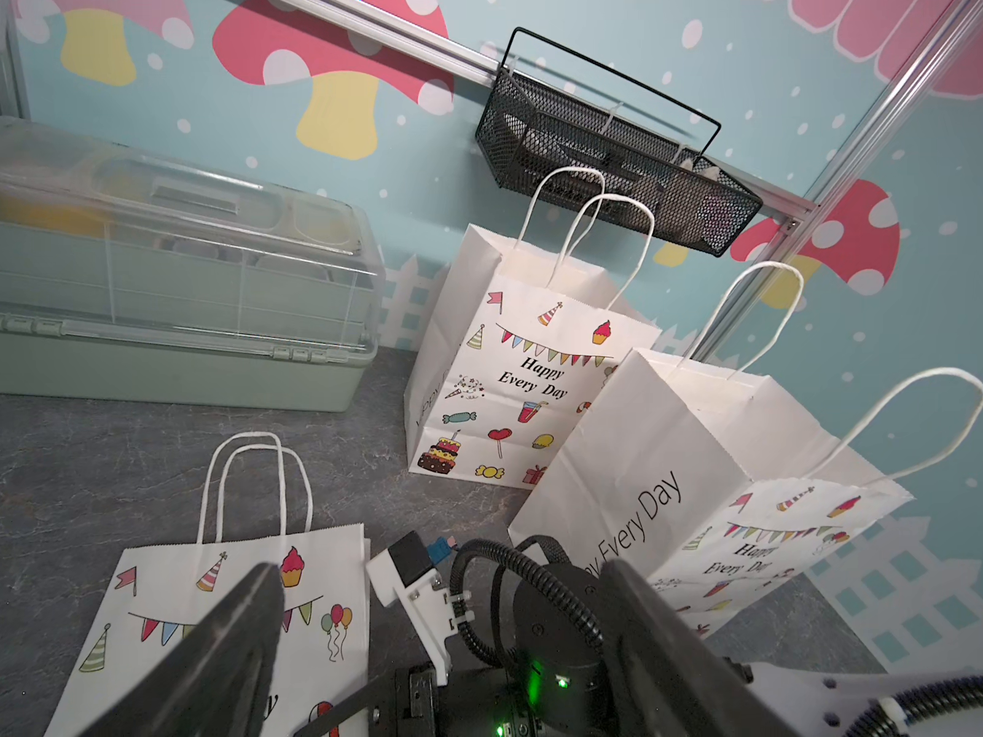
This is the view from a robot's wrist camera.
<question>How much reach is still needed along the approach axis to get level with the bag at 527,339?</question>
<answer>0.342 m</answer>
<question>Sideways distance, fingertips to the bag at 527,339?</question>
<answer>Right: 0.102 m</answer>
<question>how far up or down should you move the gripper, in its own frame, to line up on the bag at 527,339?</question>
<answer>Down: 0.096 m</answer>
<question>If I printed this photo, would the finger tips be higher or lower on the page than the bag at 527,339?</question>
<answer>Lower</answer>
